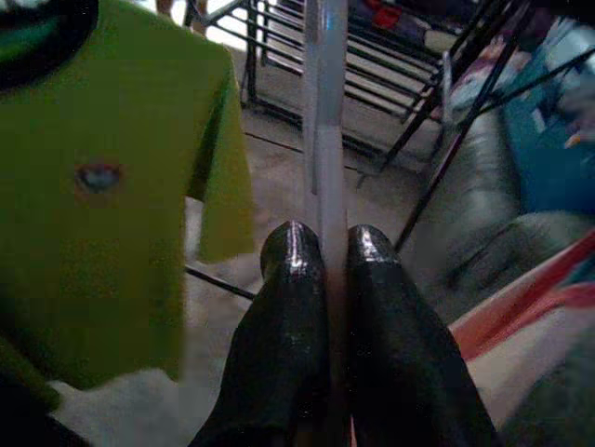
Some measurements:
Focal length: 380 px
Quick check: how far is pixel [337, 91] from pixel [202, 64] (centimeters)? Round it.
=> 22 cm
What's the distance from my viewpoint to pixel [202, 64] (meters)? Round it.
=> 0.28 m
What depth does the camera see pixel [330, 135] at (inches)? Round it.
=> 3 in
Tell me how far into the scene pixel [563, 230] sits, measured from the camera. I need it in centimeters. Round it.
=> 54 cm
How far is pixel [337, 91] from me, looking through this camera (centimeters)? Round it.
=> 9 cm
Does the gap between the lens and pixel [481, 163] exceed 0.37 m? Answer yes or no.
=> yes
